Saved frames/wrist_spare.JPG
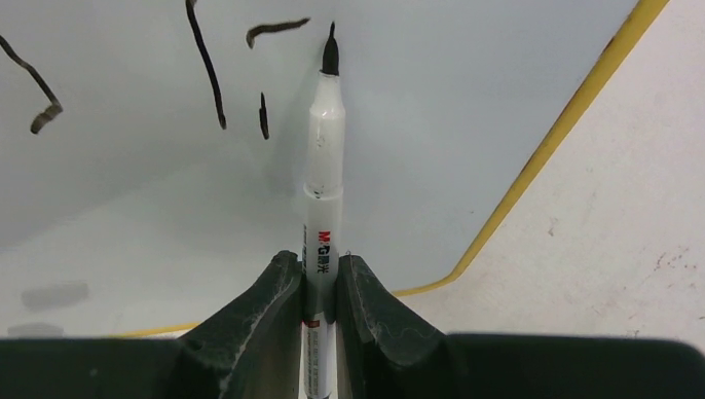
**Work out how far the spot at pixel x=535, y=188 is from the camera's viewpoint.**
Approx. 28.5 cm

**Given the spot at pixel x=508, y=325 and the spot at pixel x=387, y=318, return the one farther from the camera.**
The spot at pixel x=508, y=325

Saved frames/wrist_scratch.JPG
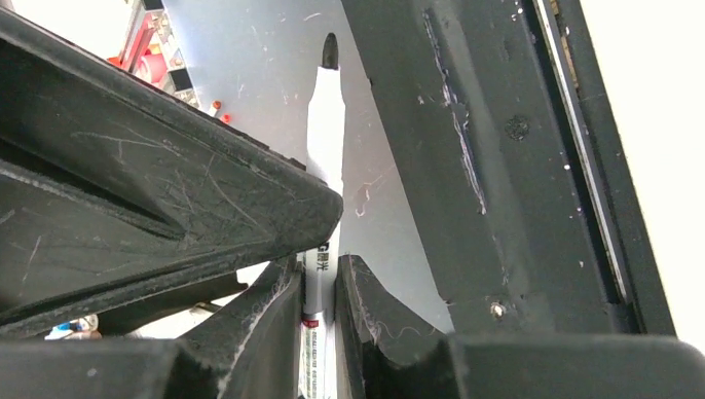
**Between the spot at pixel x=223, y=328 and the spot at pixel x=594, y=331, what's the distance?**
Approx. 25.9 cm

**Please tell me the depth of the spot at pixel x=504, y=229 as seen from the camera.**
Approx. 29.6 cm

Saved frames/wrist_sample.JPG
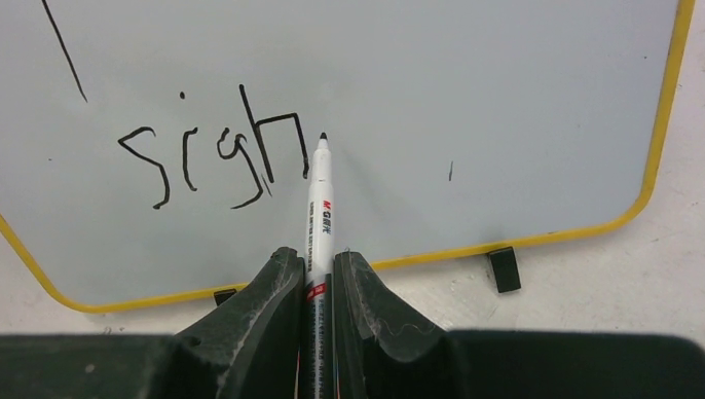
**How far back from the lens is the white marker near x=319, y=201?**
Approx. 16.3 cm

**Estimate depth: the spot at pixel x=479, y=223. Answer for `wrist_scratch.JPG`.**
Approx. 31.0 cm

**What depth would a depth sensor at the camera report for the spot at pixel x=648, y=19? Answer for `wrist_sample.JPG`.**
Approx. 19.5 cm

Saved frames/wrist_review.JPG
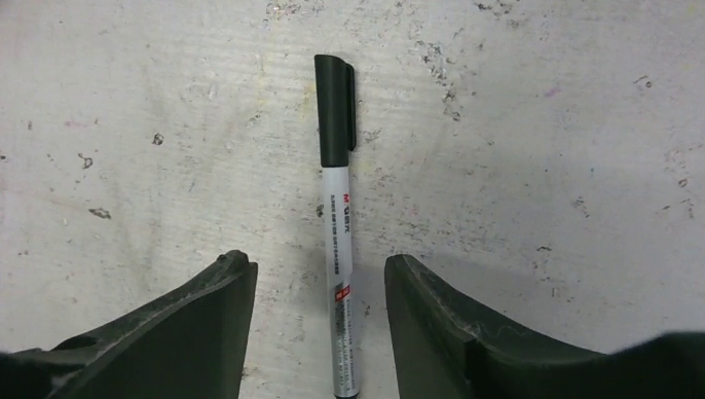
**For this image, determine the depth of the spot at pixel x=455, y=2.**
Approx. 16.6 cm

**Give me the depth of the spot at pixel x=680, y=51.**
Approx. 15.9 cm

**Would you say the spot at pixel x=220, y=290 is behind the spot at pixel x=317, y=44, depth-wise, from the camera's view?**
No

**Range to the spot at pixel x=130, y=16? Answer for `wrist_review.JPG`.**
Approx. 18.2 cm

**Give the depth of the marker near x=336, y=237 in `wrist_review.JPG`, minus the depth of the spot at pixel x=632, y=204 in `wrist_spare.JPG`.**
-11.6 cm

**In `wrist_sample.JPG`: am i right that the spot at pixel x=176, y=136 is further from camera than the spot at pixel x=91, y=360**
Yes

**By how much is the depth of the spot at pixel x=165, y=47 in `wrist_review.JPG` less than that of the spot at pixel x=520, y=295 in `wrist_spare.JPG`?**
10.8 cm

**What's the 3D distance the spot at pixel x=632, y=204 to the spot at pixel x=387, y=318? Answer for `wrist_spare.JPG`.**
Approx. 27.1 cm

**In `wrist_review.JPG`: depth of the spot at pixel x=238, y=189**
Approx. 18.5 cm

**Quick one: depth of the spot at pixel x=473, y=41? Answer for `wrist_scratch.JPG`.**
Approx. 26.8 cm

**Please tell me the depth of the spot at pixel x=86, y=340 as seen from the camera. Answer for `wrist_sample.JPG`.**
Approx. 3.1 cm

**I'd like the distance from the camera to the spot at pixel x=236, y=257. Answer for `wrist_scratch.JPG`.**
Approx. 9.7 cm

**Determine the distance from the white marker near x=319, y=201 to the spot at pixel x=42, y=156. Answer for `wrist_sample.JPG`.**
Approx. 15.4 cm

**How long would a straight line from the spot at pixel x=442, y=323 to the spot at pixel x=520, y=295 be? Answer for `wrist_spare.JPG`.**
Approx. 5.4 cm

